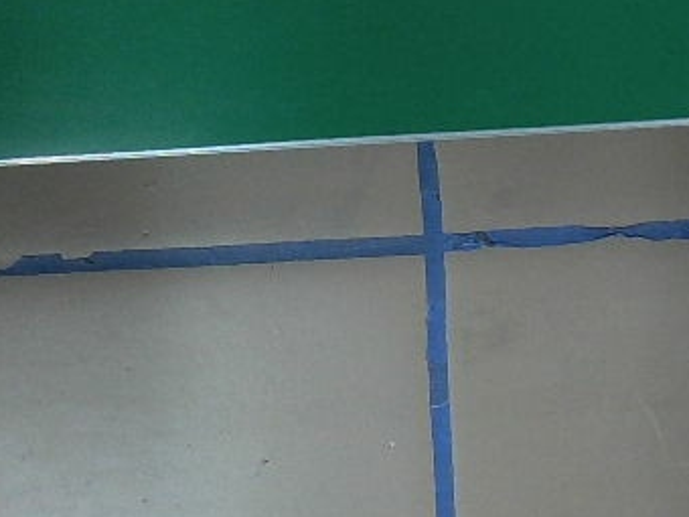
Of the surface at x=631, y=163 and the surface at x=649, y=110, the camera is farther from the surface at x=631, y=163.
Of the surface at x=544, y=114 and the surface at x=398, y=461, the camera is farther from the surface at x=398, y=461.
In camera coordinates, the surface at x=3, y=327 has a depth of 0.531 m.
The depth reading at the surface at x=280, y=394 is 0.521 m.
